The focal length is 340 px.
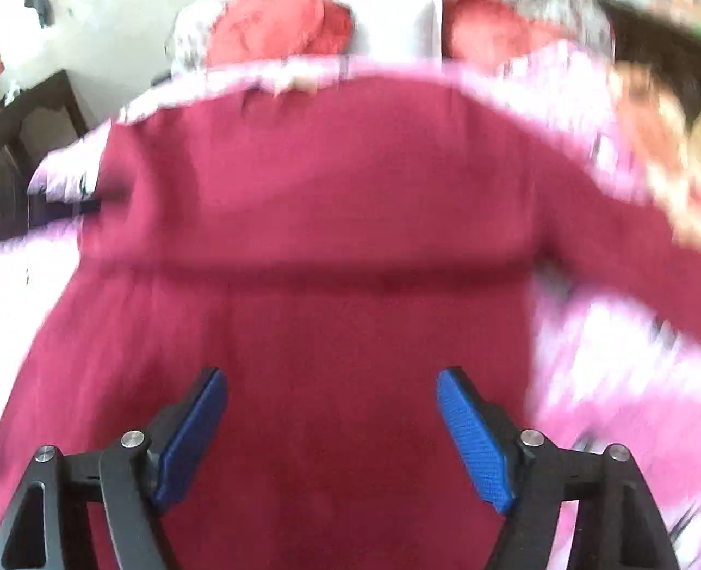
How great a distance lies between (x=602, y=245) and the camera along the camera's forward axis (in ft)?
0.60

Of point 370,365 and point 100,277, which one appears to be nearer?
point 370,365

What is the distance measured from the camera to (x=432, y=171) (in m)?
0.21

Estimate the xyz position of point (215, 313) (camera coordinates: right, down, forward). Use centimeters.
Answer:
(-7.7, 1.7, 18.0)

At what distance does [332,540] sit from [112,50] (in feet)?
5.95

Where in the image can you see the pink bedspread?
(658,406)

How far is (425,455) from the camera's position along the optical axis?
0.13 meters

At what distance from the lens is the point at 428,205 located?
0.20 m

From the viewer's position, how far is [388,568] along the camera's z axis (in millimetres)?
98

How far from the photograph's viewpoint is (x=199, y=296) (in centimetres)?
18.9

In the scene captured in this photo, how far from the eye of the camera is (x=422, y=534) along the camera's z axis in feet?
0.34

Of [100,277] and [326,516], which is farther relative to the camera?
[100,277]

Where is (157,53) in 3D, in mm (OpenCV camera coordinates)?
(-811, -998, 1000)

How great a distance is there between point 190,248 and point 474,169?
0.665 ft

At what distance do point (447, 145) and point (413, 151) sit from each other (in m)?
0.03

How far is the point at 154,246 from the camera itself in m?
0.22

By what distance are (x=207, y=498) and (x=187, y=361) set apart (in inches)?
2.94
